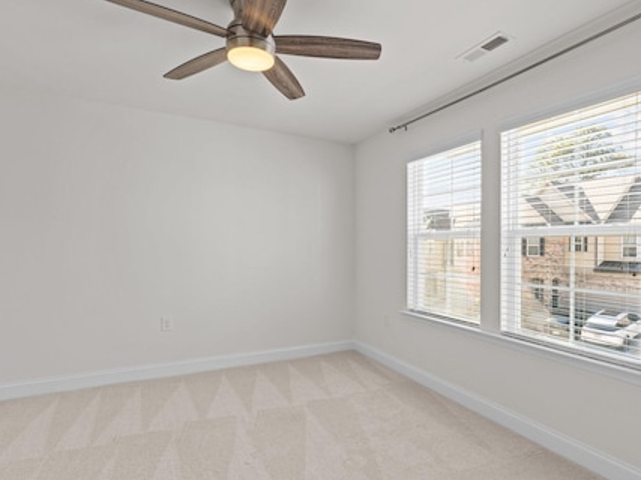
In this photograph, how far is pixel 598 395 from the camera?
1997 mm

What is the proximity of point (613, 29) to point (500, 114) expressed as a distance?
84cm

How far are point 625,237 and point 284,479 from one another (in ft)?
7.35

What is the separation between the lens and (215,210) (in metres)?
4.14

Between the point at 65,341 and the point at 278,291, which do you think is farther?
the point at 278,291

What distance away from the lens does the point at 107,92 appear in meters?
3.46

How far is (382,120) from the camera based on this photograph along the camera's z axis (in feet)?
12.7

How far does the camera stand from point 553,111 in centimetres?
231

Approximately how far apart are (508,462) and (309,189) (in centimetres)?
327

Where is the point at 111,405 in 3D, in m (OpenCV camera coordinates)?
(-1.60, 1.30, 3.22)

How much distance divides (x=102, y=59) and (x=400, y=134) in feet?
8.12

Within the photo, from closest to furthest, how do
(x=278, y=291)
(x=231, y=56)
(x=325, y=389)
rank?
(x=231, y=56) → (x=325, y=389) → (x=278, y=291)

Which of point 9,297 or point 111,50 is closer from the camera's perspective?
point 111,50

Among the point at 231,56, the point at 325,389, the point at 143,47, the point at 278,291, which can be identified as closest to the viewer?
the point at 231,56

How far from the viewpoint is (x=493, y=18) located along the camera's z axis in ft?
6.80

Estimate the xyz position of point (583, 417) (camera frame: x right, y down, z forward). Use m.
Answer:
(1.51, 1.02, 2.07)

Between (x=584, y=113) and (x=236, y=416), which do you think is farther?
(x=236, y=416)

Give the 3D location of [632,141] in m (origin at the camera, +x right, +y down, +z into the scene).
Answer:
(1.64, -0.52, 1.91)

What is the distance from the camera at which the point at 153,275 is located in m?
3.90

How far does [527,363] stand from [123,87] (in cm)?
364

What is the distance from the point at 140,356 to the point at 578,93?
4065mm

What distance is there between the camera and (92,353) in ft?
12.1

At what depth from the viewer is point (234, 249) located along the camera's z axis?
4.23 metres
